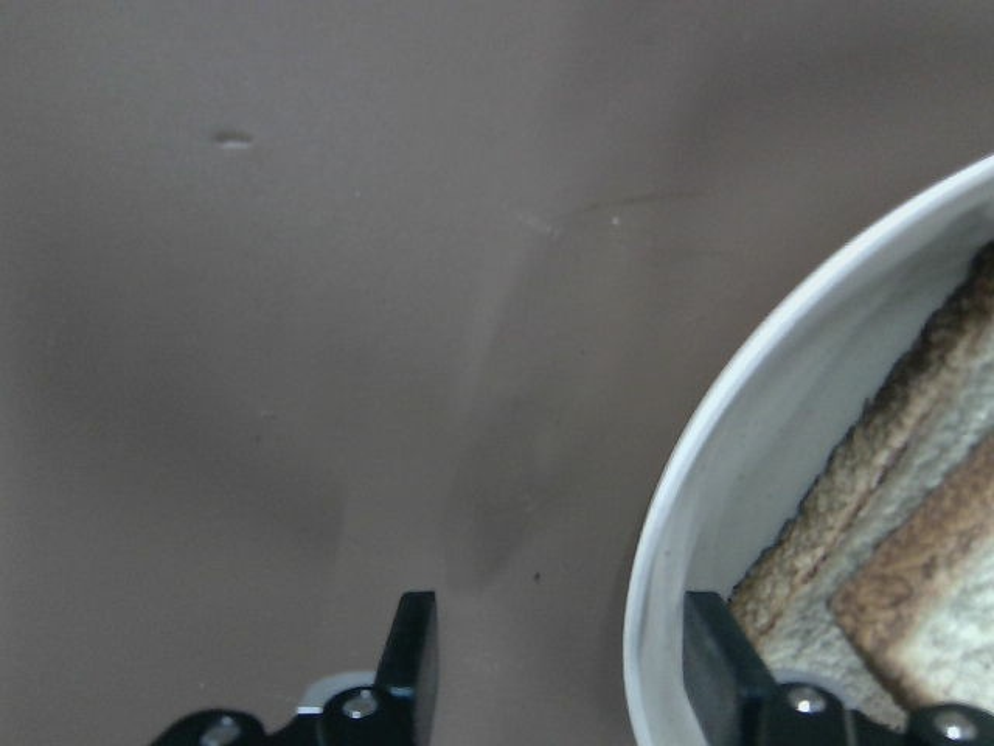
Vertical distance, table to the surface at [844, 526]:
2.0 centimeters
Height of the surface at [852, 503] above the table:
1.9 centimeters
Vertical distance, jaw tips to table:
1.7 centimeters
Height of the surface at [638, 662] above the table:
1.5 centimeters
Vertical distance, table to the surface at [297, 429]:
0.0 centimeters
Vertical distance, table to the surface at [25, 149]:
0.0 centimeters
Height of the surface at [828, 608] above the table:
2.3 centimeters
